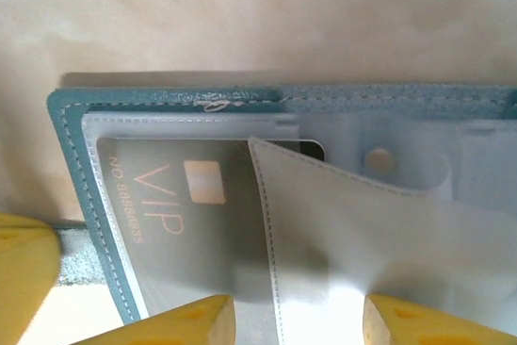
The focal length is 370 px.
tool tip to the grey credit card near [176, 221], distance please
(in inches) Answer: 1.5 in.
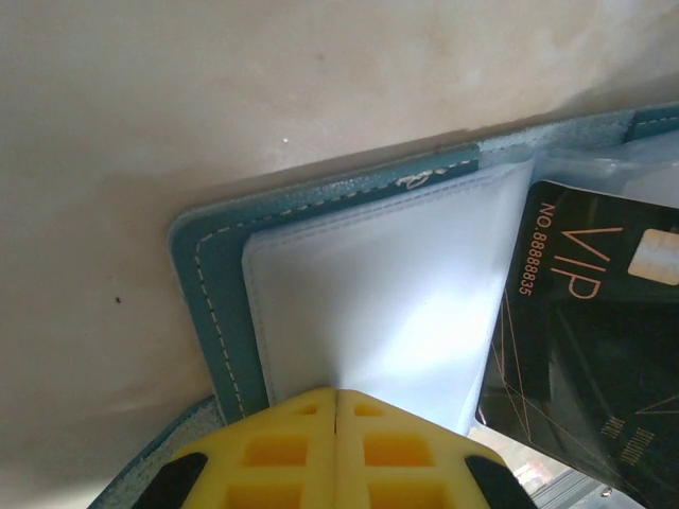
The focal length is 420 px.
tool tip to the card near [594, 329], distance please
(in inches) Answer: 2.5 in.
